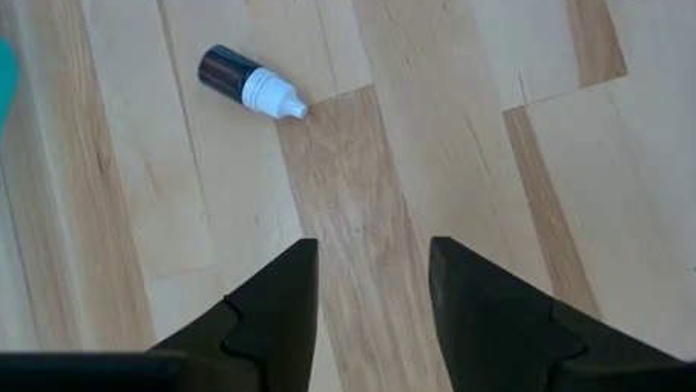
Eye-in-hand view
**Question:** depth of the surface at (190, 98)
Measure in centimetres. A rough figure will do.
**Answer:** Maybe 23 centimetres.

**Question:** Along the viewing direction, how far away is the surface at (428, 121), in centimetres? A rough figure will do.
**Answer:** 19 centimetres, roughly.

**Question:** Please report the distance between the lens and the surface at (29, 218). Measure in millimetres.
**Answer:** About 258 millimetres.

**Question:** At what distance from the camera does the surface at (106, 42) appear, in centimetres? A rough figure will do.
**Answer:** 24 centimetres, roughly.

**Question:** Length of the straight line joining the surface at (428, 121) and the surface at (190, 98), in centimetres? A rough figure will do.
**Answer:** It's about 11 centimetres.

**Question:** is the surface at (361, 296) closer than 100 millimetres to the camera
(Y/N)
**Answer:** N

